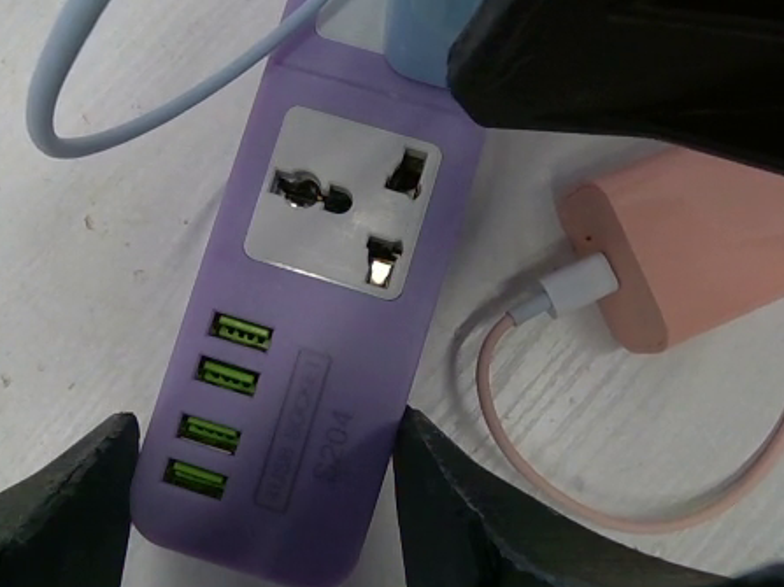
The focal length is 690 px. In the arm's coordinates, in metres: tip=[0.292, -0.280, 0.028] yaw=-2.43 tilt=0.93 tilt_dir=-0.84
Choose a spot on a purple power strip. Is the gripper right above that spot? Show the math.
Purple power strip: pixel (286, 519)
Going straight down, the gripper lands at: (270, 423)
Error right in the picture ≈ 0.004 m
Error up in the picture ≈ -0.018 m
Picture right, in the arm's axes = (cos(yaw), sin(yaw)) = (cos(-2.43), sin(-2.43)) = (-0.757, -0.653)
Picture up, in the arm's axes = (-sin(yaw), cos(yaw)) = (0.653, -0.757)
Move = error right · picture right + error up · picture up = 0.004 · (-0.757, -0.653) + (-0.018) · (0.653, -0.757) = (-0.015, 0.011) m
Target = tip + move = (0.292, -0.280) + (-0.015, 0.011) = (0.277, -0.269) m
Distance to move = √((-0.015)² + 0.011²) = 0.019 m
Lined up (within 0.02 m)? 0.019 < 0.02, so yes
